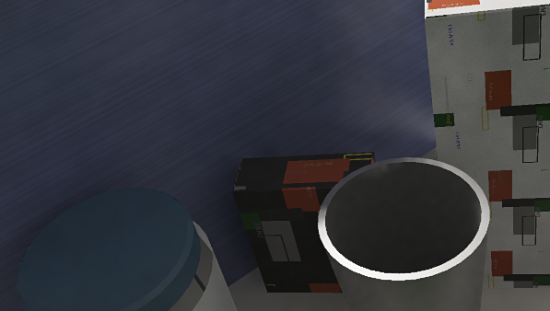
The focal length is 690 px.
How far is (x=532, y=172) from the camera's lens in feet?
1.050

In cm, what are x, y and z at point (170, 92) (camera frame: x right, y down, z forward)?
(-5.1, -3.1, 33.5)

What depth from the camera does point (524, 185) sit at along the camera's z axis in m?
0.326

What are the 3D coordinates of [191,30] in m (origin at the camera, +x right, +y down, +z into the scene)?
(-0.040, -0.059, 0.326)

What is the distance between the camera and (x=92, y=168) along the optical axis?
32.9cm

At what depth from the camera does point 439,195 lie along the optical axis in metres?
0.306

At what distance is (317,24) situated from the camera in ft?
1.205

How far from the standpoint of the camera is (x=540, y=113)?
0.298 metres

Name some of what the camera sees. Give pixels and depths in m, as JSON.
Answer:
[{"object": "jar", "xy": [129, 284], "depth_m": 0.277}, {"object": "cup", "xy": [409, 237], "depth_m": 0.329}]

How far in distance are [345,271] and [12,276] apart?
0.543 feet

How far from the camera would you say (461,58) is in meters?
0.286

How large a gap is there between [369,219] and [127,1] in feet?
0.480

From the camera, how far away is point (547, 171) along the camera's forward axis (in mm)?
318
